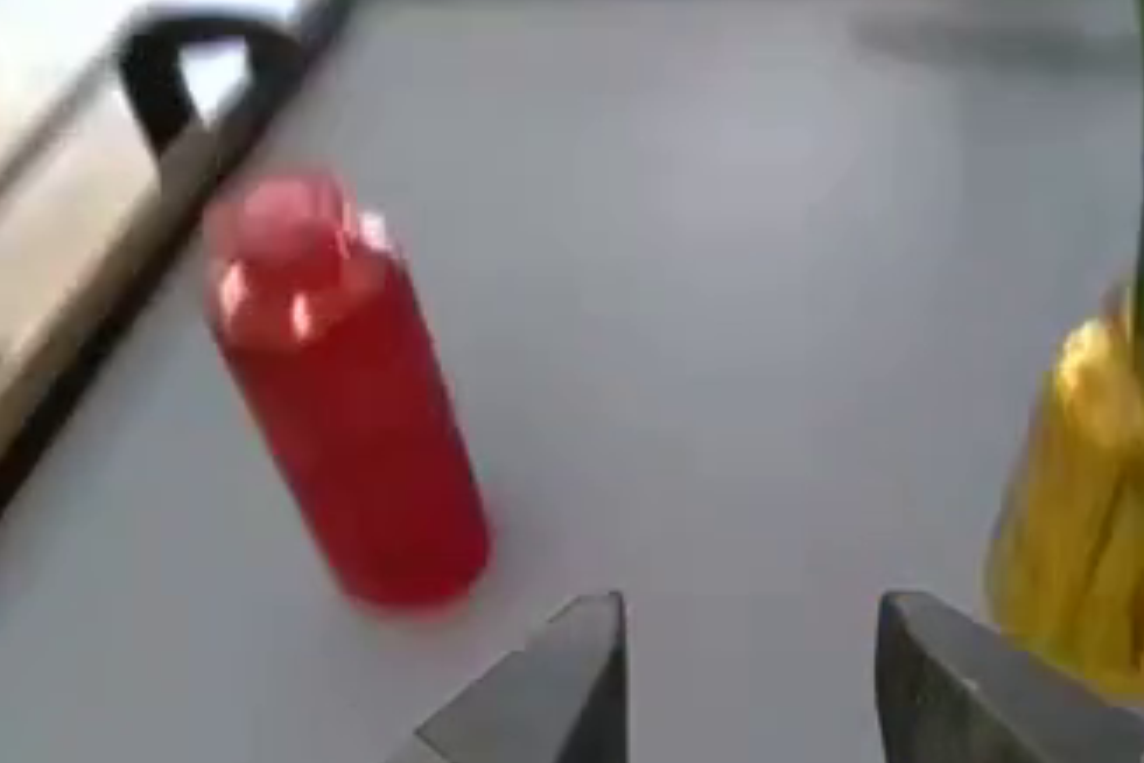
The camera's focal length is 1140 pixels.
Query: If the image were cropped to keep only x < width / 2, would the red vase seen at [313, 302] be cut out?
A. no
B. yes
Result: A
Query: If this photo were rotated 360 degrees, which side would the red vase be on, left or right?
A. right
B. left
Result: B
